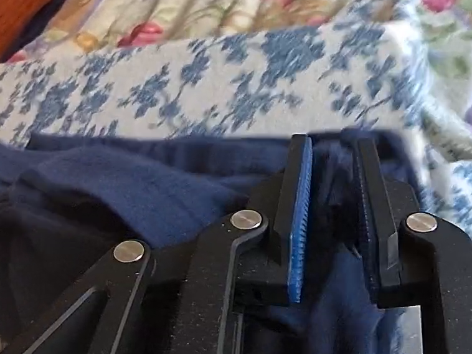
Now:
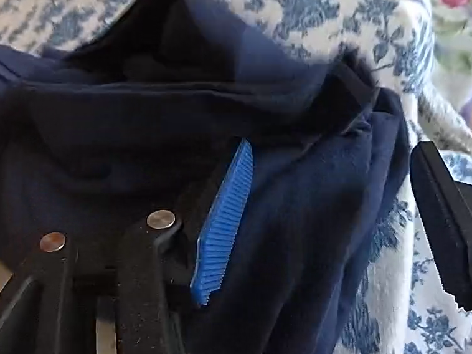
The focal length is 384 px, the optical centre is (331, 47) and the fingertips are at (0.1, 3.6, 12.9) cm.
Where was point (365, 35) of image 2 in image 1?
[355, 70]
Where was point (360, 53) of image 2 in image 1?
[353, 92]
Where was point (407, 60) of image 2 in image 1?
[404, 91]
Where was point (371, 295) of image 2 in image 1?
[407, 346]
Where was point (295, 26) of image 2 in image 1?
[282, 72]
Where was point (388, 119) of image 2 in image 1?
[396, 168]
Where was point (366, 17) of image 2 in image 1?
[353, 50]
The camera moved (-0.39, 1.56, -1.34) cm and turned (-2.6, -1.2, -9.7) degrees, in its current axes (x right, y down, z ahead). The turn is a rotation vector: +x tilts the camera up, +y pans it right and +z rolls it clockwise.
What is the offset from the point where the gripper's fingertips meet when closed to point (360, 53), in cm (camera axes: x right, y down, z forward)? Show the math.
In image 1: (353, 92)
Lens distortion: small
Without the rotation = (353, 92) rotated by (2.6, 1.2, 9.7) degrees = (355, 78)
Shift in y = 78 - 53 = 25 px
Pixels from centre = 78 - 47 = 31 px
Depth = (focal length * move down - pixels from centre * move ahead) / shift = (384 * 1.56 - 31 * (-1.34)) / 25 = (599.04 - (-41.54)) / 25 = 640.58 / 25 = 25.6 cm
Right of the camera = (x - centre x) * depth / focal length = (360 - 331) * 25.6 / 384 = 1.9 cm
Down from the camera = (y - centre y) * depth / focal length = (53 - 47) * 25.6 / 384 = 0.4 cm
From the fingertips = (right, down, depth) - fingertips = (1.9, 0.4, 25.6) - (0.1, 3.6, 12.9) = (1.8, -3.2, 12.7) cm
Between the fingers? no
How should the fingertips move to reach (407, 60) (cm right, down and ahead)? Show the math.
In image 1: (404, 91)
Lens distortion: small
Without the rotation = (404, 91) rotated by (2.6, 1.2, 9.7) degrees = (405, 86)
Shift in y = 86 - 60 = 26 px
Pixels from centre = 86 - 47 = 39 px
Depth = (focal length * move down - pixels from centre * move ahead) / shift = (384 * 1.56 - 39 * (-1.34)) / 26 = (599.04 - (-52.26)) / 26 = 651.3 / 26 = 25.0 cm
Right of the camera ≈ 5.1 cm
Down from the camera ≈ 0.9 cm
From the fingertips = (right, down, depth) - fingertips = (5.1, 0.9, 25.0) - (0.1, 3.6, 12.9) = (5.0, -2.7, 12.1) cm
Between the fingers? no
